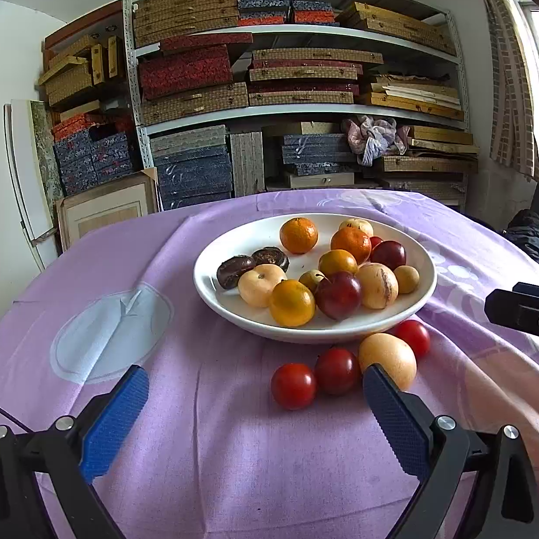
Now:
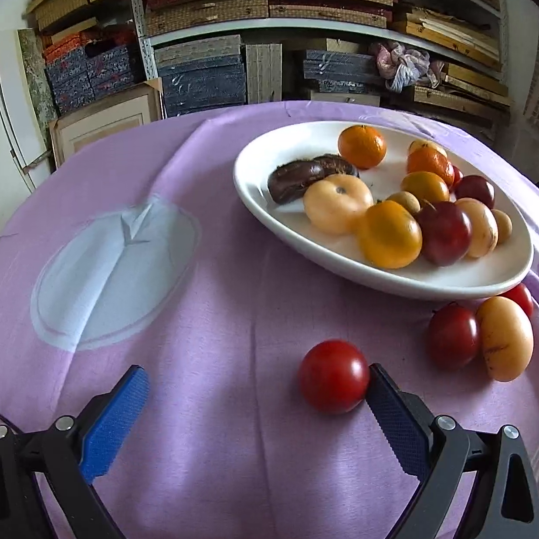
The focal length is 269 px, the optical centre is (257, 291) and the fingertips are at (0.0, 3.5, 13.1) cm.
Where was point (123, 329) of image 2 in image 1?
[117, 371]
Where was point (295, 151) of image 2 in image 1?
[246, 246]
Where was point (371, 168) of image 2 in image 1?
[307, 252]
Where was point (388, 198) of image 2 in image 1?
[301, 275]
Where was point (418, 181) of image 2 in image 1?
[328, 258]
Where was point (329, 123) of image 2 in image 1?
[279, 217]
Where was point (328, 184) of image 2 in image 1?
[253, 273]
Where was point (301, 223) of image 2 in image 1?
[238, 301]
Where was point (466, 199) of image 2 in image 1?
[367, 264]
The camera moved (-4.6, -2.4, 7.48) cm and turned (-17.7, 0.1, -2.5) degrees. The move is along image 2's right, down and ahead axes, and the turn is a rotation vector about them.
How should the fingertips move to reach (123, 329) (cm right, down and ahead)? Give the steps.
Match in image 1: (117, 371)
Lens distortion: too large to triangulate
Depth ≈ 14.6 cm
Right of the camera ≈ -8.1 cm
Down from the camera ≈ 2.3 cm
Offset = (right, down, depth) - fingertips = (-8.1, 2.3, 14.6) - (0.0, 3.5, 13.1) = (-8.1, -1.2, 1.5) cm
Is that point where the fingertips would close? no
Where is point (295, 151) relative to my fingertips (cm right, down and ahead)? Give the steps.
Match in image 1: (246, 246)
Lens distortion: too large to triangulate
Depth ≈ 23.8 cm
Right of the camera ≈ 3.8 cm
Down from the camera ≈ -13.8 cm
Offset = (right, down, depth) - fingertips = (3.8, -13.8, 23.8) - (0.0, 3.5, 13.1) = (3.8, -17.3, 10.7) cm
Is that point where the fingertips would close? no
